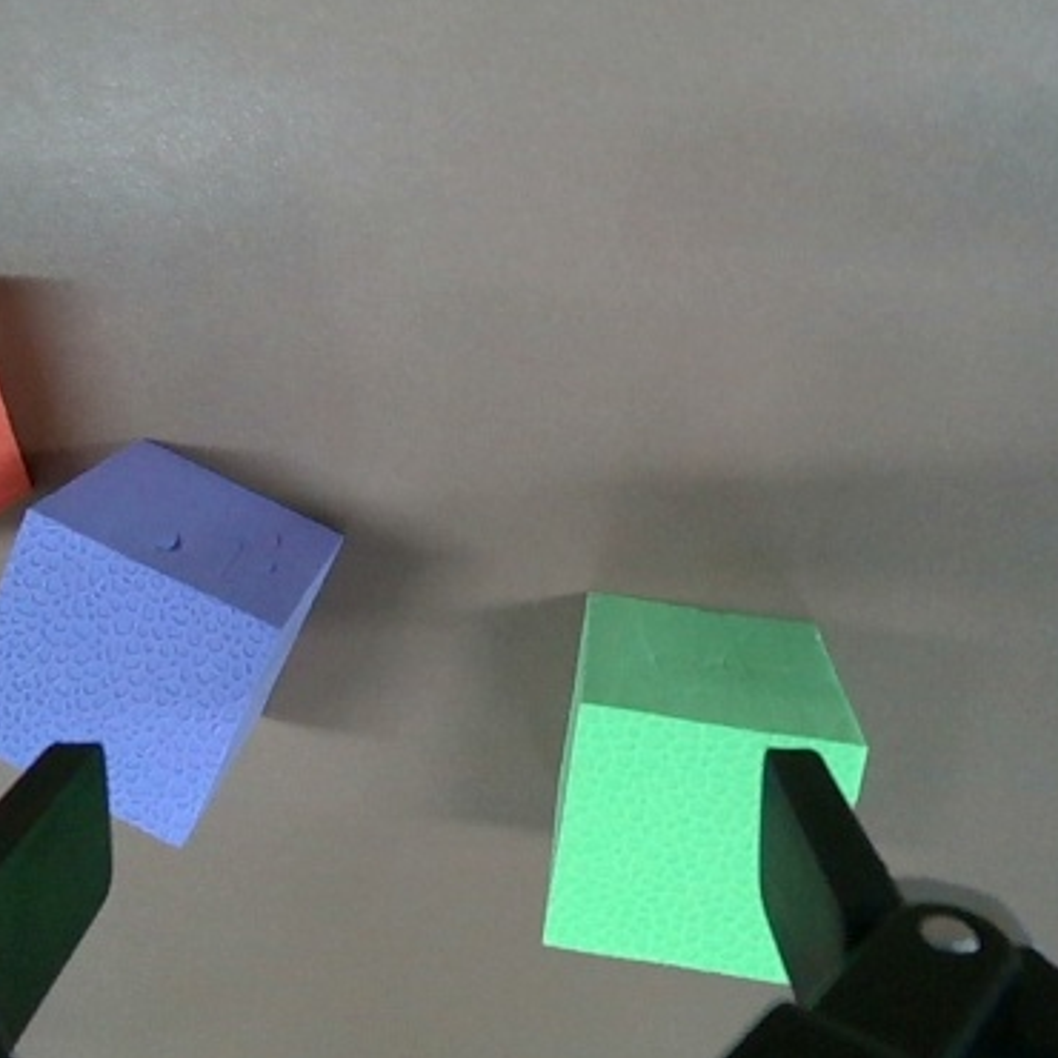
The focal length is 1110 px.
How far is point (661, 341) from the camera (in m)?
0.275
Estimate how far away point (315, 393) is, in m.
0.287
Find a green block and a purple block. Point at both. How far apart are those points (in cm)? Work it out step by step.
Green block: pixel (687, 693), depth ≈ 24.3 cm
Purple block: pixel (155, 596), depth ≈ 23.7 cm
Difference across the image ≈ 11.7 cm
Depth difference = 24.3 − 23.7 = 0.6 cm
Distance = √(difference across the image² + depth difference²) = √(11.7² + 0.6²) = 11.7 cm
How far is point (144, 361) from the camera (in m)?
0.289
